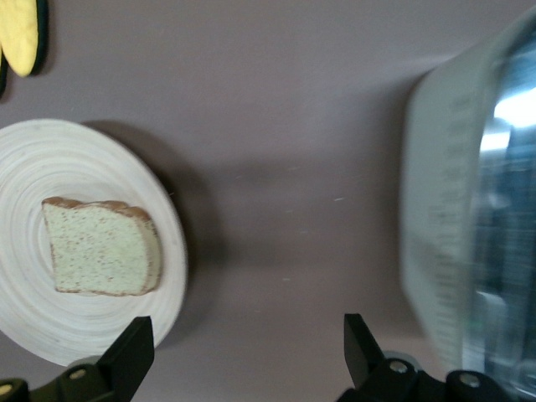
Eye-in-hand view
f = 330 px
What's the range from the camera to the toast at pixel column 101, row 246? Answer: Maybe 36.9 cm.
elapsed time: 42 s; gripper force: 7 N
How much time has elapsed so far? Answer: 42 seconds have elapsed.
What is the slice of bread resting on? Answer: The slice of bread is on the round plate.
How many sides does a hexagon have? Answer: A hexagon has six sides.
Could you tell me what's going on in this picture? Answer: A robot gripper is held above a grey surface with a slice of bread on a round pale plate, a whitish appliance-like object with a shiny dark front on the right, and something yellow and black in the top left corner.
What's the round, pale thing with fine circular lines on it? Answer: A plate
